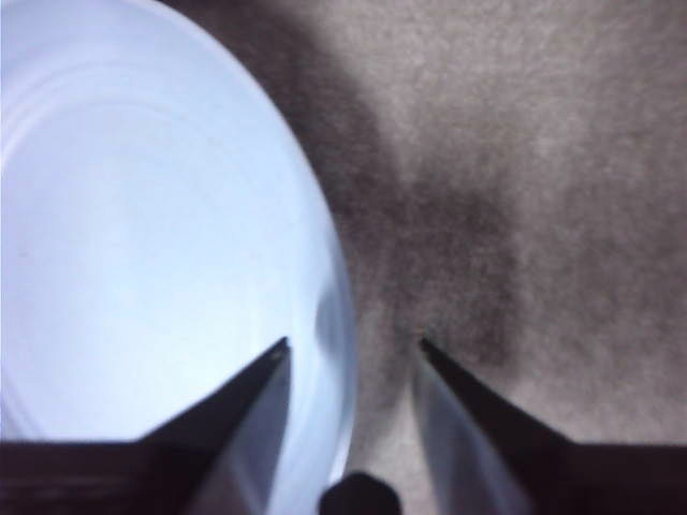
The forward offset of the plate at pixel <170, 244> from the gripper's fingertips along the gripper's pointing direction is 3.7 cm.
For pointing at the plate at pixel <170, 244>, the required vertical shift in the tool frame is up.
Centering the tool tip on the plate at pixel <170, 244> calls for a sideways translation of 5.7 cm to the left.
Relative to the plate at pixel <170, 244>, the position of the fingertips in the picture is lower.
